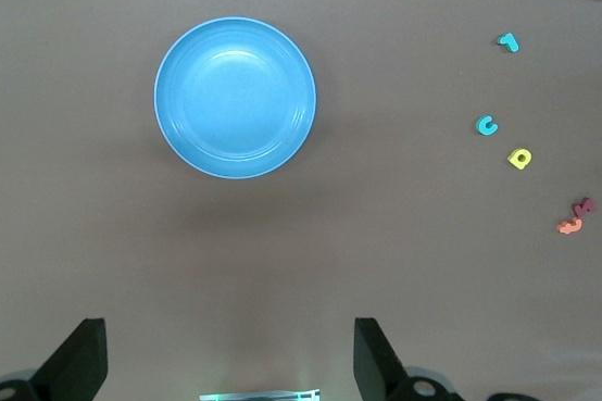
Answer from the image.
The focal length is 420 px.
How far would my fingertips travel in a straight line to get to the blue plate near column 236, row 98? 39.6 cm.
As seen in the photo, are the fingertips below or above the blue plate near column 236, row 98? Below.
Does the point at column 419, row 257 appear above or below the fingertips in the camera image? Above.
